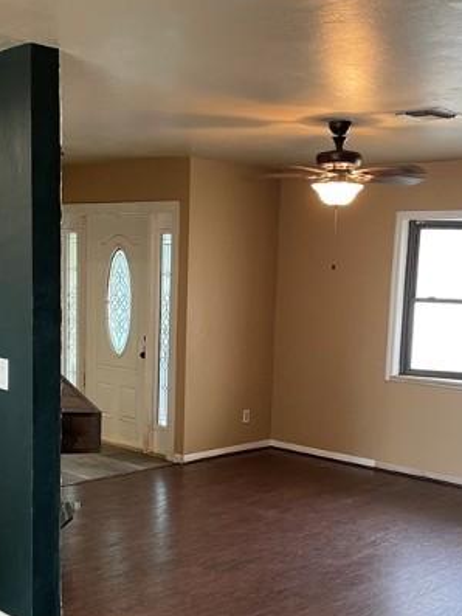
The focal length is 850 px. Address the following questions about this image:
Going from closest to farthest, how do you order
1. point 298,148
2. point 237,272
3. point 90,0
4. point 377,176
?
1. point 90,0
2. point 377,176
3. point 298,148
4. point 237,272

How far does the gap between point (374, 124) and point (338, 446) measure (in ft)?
10.4

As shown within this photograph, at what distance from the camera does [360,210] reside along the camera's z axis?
7140 millimetres

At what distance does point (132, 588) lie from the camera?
4.22 m

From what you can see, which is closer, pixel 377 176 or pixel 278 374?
pixel 377 176

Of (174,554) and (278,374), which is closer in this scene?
(174,554)

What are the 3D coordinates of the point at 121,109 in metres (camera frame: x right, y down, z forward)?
(-0.61, -1.09, 4.87)

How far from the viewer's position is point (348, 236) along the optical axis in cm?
724

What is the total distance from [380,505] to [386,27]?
12.3 ft

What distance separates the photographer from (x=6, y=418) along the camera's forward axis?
3573 millimetres

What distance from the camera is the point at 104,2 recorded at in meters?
2.91

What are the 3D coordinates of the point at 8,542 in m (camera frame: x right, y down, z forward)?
(-0.96, 1.01, 3.58)

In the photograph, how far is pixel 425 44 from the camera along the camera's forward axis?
131 inches

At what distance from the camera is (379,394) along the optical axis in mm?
7021

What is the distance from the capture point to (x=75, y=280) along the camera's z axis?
26.5 ft

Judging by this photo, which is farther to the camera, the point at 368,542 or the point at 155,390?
the point at 155,390

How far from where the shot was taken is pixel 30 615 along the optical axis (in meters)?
3.50

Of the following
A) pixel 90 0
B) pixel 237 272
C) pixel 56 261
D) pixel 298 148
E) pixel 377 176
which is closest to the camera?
pixel 90 0

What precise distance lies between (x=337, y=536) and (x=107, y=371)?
128 inches

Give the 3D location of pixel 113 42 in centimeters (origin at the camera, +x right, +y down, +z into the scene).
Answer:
(-45, -102, 343)

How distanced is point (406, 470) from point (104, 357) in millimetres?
2918

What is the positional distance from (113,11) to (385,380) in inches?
180

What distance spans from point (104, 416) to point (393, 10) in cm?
553
